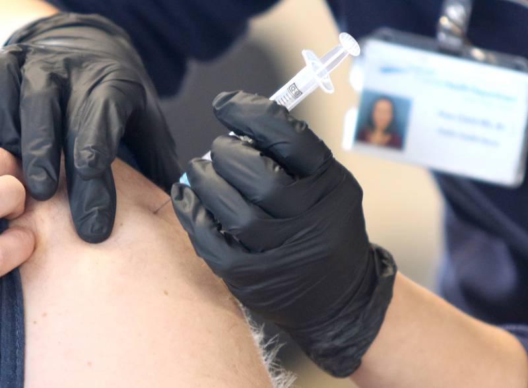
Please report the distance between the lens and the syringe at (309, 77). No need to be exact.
approx. 19 in
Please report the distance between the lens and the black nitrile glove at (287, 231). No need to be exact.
approx. 19 in
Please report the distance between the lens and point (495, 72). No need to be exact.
approx. 26 in
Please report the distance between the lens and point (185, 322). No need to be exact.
approx. 18 in
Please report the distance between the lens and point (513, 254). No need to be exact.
approx. 28 in
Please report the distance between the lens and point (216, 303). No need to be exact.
approx. 19 in
